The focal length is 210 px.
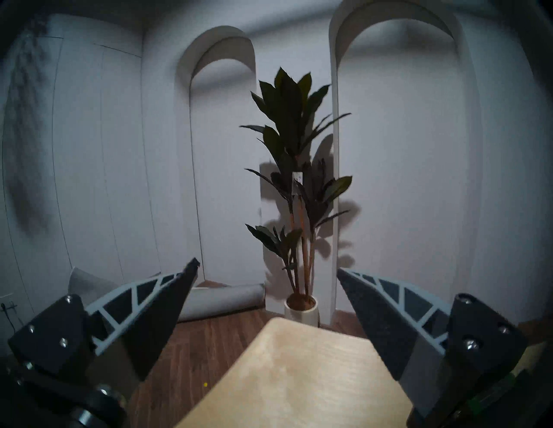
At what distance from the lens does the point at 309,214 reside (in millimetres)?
1211

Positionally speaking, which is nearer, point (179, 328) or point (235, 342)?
point (235, 342)

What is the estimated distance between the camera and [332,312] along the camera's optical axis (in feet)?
4.70

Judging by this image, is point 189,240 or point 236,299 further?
point 189,240

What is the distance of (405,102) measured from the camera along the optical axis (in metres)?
1.13

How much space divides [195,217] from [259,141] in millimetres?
994

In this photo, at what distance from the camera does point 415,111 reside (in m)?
1.11

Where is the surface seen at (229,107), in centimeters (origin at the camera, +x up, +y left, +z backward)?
(84.4, 33.7, -162.8)

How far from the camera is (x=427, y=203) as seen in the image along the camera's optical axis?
1.17 metres

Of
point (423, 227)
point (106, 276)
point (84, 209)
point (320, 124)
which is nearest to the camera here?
point (320, 124)

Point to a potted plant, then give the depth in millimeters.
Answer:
(299, 167), 1233 millimeters

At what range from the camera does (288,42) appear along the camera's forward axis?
1.18m

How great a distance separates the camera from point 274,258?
1475mm

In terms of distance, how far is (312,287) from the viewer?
139.7 centimetres

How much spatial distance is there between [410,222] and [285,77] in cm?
110.0

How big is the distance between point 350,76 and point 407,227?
102.7 cm

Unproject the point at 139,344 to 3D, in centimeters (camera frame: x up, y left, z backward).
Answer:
(-4.7, 4.8, -6.6)

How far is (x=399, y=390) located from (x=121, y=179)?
6.900 feet
